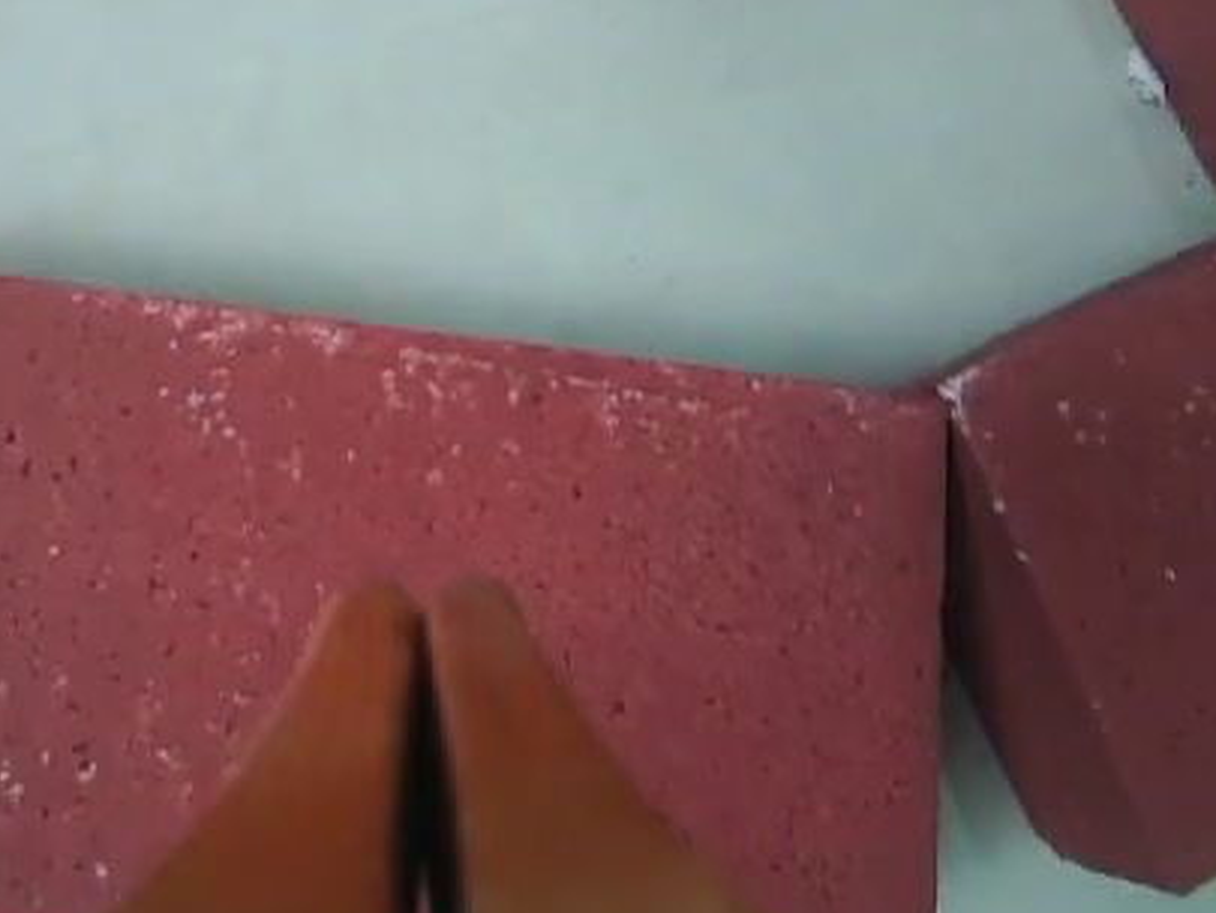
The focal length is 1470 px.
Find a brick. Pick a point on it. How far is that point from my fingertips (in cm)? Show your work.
Where the fingertips would meet: at (425, 699), depth ≈ 12.0 cm
Brick: at (1160, 629), depth ≈ 32.0 cm
Ahead = object depth − fingertip depth = 32.0 − 12.0 = 20.0 cm
Right of the fingertips ≈ 16.0 cm
Down from the fingertips ≈ 3.8 cm
Distance = √(ahead² + right² + down²) = √(20.0² + 16.0² + 3.8²) = 25.9 cm
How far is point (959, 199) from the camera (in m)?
0.388
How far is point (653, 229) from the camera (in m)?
0.370
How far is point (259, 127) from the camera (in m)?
0.355
